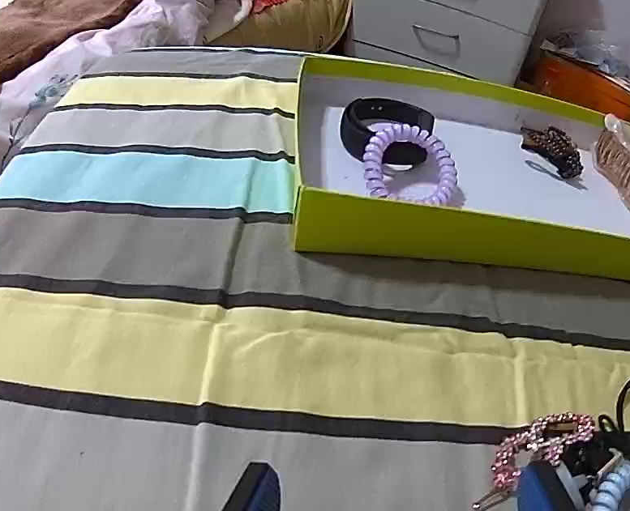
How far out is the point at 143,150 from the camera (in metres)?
0.270

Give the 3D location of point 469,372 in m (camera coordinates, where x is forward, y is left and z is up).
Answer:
(0.186, -0.061, -0.046)

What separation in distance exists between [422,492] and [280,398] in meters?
0.059

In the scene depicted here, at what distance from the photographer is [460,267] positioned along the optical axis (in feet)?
0.746

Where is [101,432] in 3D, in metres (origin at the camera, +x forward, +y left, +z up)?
(0.153, 0.075, -0.057)

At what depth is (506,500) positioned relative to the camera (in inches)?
5.83

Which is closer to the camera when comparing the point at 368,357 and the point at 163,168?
the point at 368,357

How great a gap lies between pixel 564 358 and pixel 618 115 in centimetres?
116.7

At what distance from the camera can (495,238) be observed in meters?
0.215

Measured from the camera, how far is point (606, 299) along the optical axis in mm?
227

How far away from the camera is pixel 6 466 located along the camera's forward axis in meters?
0.139

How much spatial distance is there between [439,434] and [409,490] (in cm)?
2.5

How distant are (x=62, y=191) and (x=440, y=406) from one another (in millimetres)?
215

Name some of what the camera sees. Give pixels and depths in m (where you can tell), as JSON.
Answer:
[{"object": "purple coil tie", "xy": [407, 168]}, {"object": "lime-green tray", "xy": [508, 247], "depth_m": 0.219}, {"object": "striped cloth", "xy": [160, 353], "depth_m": 0.178}, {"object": "black band", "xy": [383, 122]}, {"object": "pink rhinestone clip", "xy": [537, 440], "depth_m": 0.155}]

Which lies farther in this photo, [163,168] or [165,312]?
[163,168]

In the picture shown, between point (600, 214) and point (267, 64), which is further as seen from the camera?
point (267, 64)

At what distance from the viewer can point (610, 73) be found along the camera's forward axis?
111.1 centimetres

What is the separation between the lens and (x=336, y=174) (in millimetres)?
265
